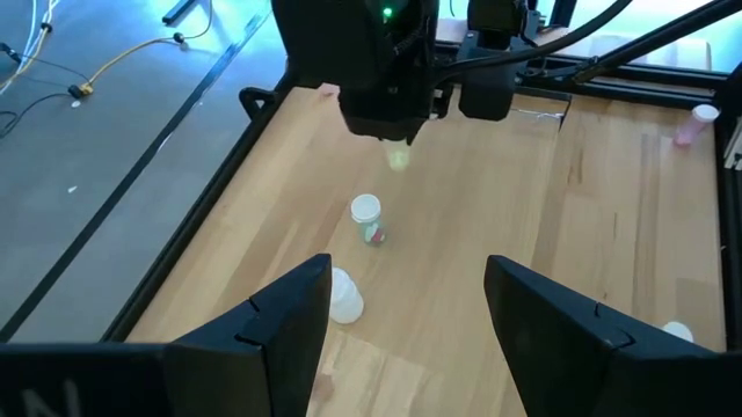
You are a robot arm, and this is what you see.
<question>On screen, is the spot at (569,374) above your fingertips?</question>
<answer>No</answer>
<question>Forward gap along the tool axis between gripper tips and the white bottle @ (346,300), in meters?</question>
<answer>0.165 meters</answer>
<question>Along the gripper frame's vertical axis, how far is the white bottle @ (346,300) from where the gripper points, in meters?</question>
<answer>0.116 meters down</answer>
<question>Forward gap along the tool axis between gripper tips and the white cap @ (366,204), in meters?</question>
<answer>0.220 meters</answer>
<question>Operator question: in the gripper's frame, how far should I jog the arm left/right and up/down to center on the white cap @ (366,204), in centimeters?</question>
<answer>1.8 centimeters left, 5.3 centimeters down</answer>
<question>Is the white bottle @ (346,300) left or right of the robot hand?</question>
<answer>Left</answer>
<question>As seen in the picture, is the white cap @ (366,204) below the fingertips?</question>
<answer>No</answer>
